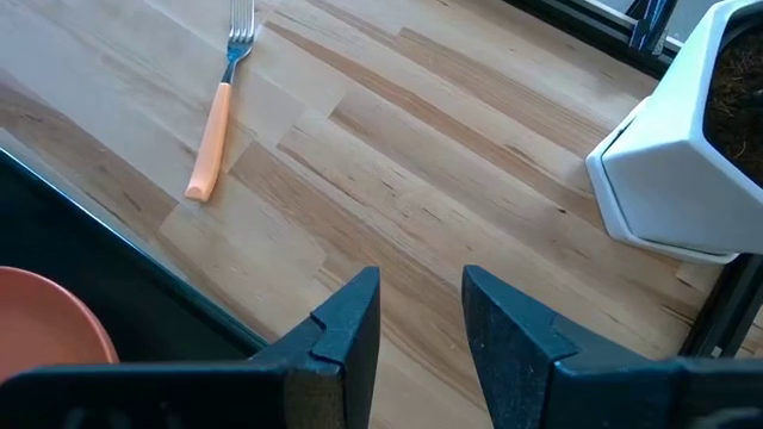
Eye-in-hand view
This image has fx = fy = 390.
Operator: Forward gap along the gripper's axis between gripper tips and the fork at [217, 119]?
Robot: 25.4cm.
Operator: Move the jaws to point at the fork at [217, 119]: how far each way?
Robot: Left 16.3cm, up 1.5cm.
